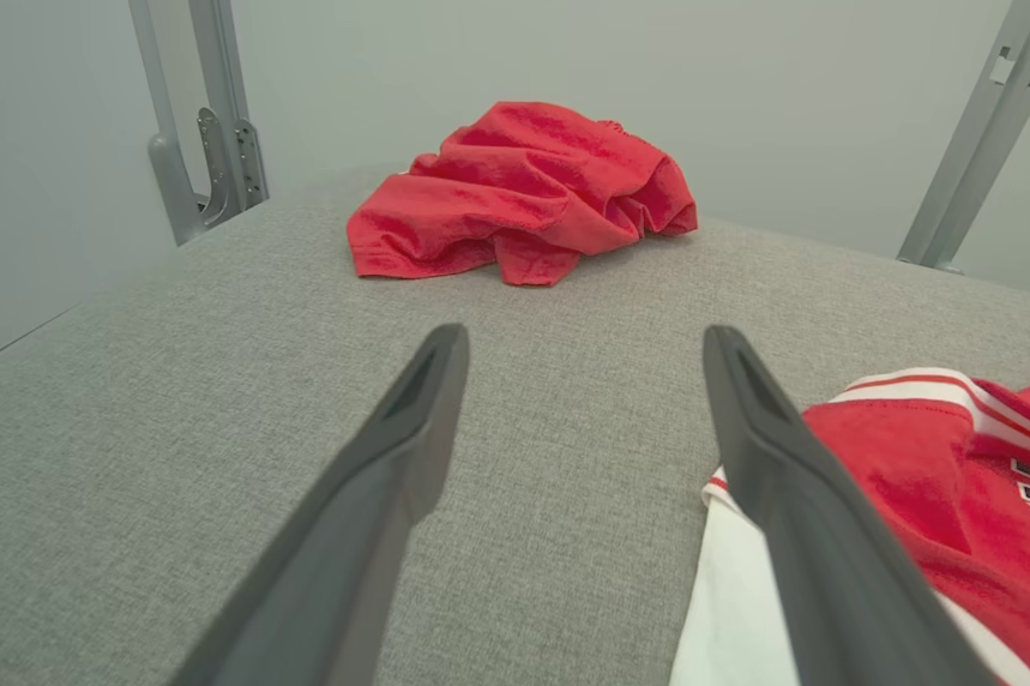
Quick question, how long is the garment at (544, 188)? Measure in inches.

8.0

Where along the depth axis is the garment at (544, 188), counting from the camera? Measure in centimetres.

32.6

